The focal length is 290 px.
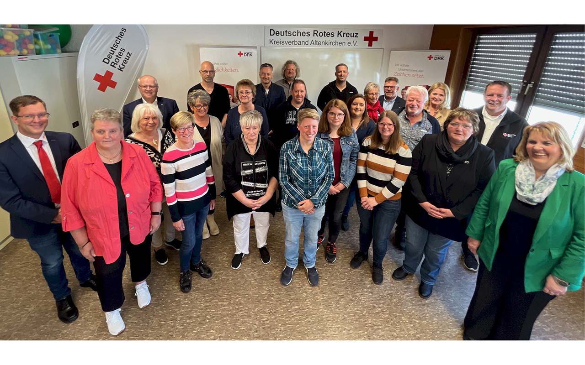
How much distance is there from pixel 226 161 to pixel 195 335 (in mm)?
1170

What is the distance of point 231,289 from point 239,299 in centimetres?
13

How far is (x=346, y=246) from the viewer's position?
112 inches

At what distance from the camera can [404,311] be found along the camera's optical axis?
2.10 meters

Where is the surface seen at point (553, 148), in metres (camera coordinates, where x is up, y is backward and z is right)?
(0.15, -1.33, 1.20)

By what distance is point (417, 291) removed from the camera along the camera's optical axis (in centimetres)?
229

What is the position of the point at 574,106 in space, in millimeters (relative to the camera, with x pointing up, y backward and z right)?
(727, -2781, 2713)

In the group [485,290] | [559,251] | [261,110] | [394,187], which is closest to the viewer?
[559,251]

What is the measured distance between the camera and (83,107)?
11.0 ft

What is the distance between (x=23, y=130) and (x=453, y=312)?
9.73 ft

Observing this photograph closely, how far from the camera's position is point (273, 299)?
2.16 metres

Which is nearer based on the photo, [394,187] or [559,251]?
[559,251]

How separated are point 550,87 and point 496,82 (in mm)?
1495

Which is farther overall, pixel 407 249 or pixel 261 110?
pixel 261 110

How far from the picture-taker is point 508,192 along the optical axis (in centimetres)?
151

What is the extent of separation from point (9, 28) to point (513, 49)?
211 inches

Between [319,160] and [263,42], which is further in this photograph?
[263,42]

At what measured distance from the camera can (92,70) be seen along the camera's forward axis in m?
3.34

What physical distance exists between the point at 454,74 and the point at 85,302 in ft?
17.0

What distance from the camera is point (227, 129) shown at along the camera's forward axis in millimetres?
2752

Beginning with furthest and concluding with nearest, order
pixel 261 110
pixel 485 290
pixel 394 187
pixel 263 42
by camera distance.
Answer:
pixel 263 42, pixel 261 110, pixel 394 187, pixel 485 290

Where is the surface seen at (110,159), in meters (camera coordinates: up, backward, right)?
(0.12, -1.54, -0.97)

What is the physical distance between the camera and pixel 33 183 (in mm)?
1626
